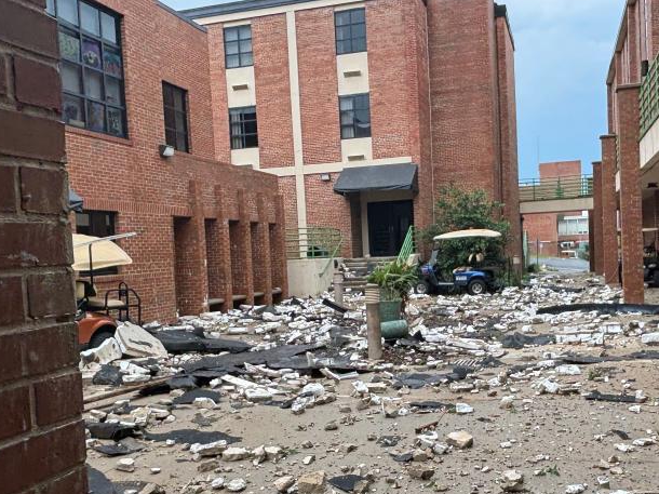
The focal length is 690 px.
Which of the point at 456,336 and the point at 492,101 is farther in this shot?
the point at 492,101

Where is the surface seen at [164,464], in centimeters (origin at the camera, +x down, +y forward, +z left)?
(193, 610, 146)

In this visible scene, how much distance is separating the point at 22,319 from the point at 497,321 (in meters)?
15.5

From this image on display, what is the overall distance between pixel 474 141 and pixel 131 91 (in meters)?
19.3

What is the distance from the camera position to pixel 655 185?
20.9 metres

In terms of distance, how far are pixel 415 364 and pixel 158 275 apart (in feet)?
32.2

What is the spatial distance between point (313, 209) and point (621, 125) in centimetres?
1734

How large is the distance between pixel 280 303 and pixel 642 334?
1521 cm

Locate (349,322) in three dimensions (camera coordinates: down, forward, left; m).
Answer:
(1.83, 16.53, -0.49)

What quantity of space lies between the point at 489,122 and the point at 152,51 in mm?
18325

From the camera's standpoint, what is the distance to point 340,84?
32.9 meters

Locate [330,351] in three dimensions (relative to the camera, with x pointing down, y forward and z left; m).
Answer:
(1.87, 12.22, -0.02)

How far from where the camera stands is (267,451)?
240 inches

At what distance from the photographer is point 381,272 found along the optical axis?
12.2 meters

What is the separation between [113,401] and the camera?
880 cm

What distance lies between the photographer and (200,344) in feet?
42.7

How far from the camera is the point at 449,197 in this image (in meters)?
31.2

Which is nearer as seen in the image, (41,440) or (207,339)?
(41,440)

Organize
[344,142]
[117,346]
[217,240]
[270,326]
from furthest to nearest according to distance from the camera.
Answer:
1. [344,142]
2. [217,240]
3. [270,326]
4. [117,346]

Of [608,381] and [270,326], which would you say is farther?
[270,326]

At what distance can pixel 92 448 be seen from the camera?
6.70 m

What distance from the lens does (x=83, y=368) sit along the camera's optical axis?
36.2 ft

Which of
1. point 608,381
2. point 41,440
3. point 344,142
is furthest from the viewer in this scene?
point 344,142
